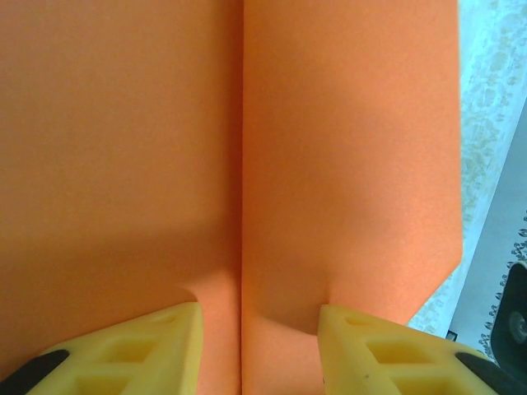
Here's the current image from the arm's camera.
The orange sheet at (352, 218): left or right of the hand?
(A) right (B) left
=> A
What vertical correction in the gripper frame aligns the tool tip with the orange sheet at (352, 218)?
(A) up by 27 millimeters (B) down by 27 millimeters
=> A
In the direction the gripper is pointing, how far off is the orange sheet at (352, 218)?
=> 11 millimeters.
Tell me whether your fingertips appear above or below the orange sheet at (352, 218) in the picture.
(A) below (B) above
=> A
